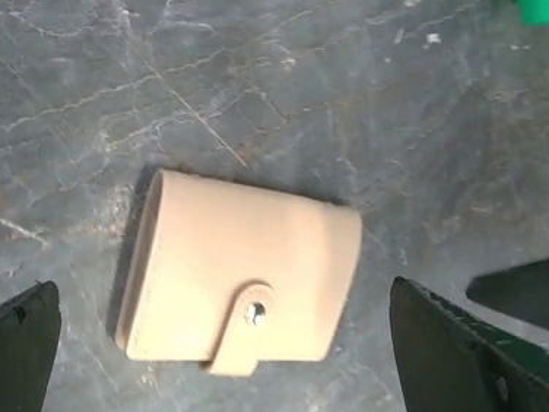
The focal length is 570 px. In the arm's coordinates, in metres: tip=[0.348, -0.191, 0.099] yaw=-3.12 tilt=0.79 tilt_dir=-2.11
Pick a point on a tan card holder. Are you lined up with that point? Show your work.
Tan card holder: pixel (240, 278)
Going straight down, the gripper lands at: (115, 225)
Error right in the picture ≈ 0.048 m
Error up in the picture ≈ -0.025 m
Picture right, in the arm's axes = (cos(yaw), sin(yaw)) = (cos(-3.12), sin(-3.12)) = (-1.000, -0.022)
Picture up, in the arm's axes = (-sin(yaw), cos(yaw)) = (0.022, -1.000)
Move = error right × picture right + error up × picture up = 0.048 × (-1.000, -0.022) + (-0.025) × (0.022, -1.000) = (-0.049, 0.024) m
Target = tip + move = (0.348, -0.191) + (-0.049, 0.024) = (0.299, -0.167) m
Distance to move = √((-0.049)² + 0.024²) = 0.055 m
Lined up (within 0.02 m)? 0.055 ≥ 0.02, so no
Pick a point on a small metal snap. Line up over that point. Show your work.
Small metal snap: pixel (256, 310)
Going straight down, the gripper lands at: (115, 225)
Error right in the picture ≈ 0.055 m
Error up in the picture ≈ -0.040 m
Picture right, in the arm's axes = (cos(yaw), sin(yaw)) = (cos(-3.12), sin(-3.12)) = (-1.000, -0.022)
Picture up, in the arm's axes = (-sin(yaw), cos(yaw)) = (0.022, -1.000)
Move = error right × picture right + error up × picture up = 0.055 × (-1.000, -0.022) + (-0.040) × (0.022, -1.000) = (-0.056, 0.039) m
Target = tip + move = (0.348, -0.191) + (-0.056, 0.039) = (0.292, -0.152) m
Distance to move = √((-0.056)² + 0.039²) = 0.068 m
Lined up before moving (within 0.02 m)? 0.068 ≥ 0.02, so no
